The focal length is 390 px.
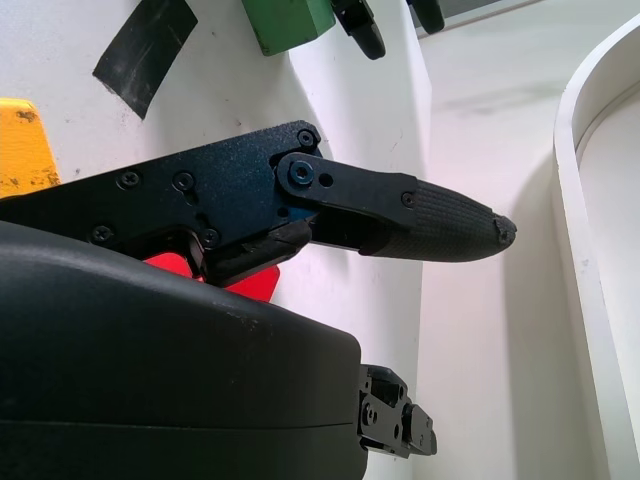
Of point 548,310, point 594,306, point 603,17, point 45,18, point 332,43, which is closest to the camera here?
point 45,18

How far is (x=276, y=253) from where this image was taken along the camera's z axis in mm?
86

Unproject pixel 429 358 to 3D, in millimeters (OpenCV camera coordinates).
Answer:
(172, 200, 667)

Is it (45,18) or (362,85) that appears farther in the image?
(362,85)

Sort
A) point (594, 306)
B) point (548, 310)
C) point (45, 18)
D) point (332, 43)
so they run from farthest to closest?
point (548, 310) → point (594, 306) → point (332, 43) → point (45, 18)

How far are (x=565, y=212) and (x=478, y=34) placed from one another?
564mm

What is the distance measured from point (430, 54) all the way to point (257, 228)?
101.0 centimetres

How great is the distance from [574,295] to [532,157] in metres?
0.325

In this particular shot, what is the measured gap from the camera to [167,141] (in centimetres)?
21.0

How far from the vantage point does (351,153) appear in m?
0.426

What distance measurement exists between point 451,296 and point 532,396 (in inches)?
7.73

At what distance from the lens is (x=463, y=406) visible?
2.057 ft

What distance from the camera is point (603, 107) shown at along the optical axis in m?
0.776

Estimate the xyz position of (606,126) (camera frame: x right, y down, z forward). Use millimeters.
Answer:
(548, -226, 767)

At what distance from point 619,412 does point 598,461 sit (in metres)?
0.094

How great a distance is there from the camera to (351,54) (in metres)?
0.446

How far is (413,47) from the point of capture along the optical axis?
0.703 m

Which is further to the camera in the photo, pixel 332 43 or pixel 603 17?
pixel 603 17

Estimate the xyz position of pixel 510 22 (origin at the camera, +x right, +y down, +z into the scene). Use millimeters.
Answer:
(419, -503, 896)

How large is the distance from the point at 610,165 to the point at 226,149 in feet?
2.855

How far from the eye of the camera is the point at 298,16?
265mm

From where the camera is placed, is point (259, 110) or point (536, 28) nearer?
point (259, 110)

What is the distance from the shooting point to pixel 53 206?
6.9 cm
